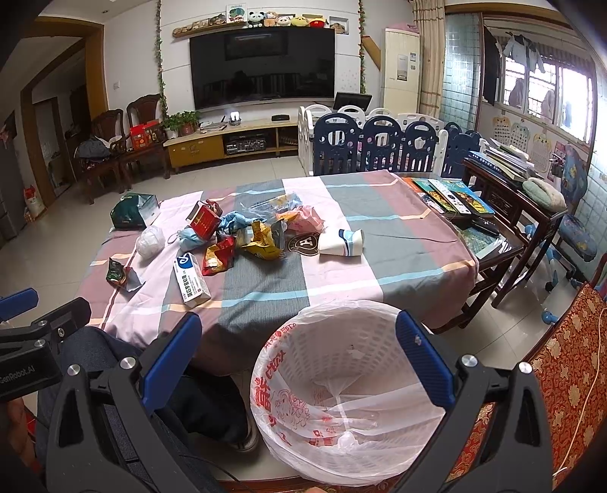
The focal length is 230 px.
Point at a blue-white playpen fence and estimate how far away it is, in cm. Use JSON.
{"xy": [379, 145], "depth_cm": 166.0}
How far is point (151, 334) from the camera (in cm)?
31.7
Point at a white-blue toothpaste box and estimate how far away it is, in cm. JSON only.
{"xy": [191, 279], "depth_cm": 39.2}
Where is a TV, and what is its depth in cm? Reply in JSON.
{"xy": [261, 68], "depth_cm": 206.7}
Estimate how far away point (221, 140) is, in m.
2.15
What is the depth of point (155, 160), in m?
2.38
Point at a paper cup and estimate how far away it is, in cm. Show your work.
Position in the image: (340, 240)
Opposite edges: (318, 241), (363, 243)
Span in the image = sqrt((363 - 318)**2 + (243 - 241)**2) = 45 px
True span ~ 8.8 cm
Depth = focal length * true span / span in the image = 230 * 8.8 / 45 = 45.0 cm
